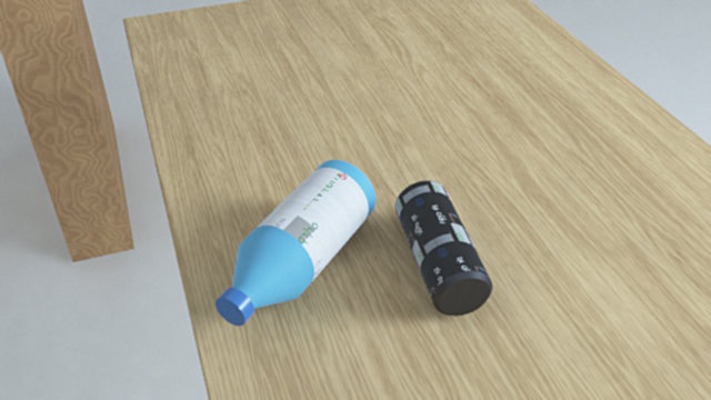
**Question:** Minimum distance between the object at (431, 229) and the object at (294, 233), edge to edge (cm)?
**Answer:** about 1.9 cm

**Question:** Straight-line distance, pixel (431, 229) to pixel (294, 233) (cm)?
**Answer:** about 12.2 cm

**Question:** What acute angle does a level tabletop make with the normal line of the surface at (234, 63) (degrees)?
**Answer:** about 90 deg

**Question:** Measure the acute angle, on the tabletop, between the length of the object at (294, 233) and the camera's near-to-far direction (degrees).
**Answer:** about 30 deg

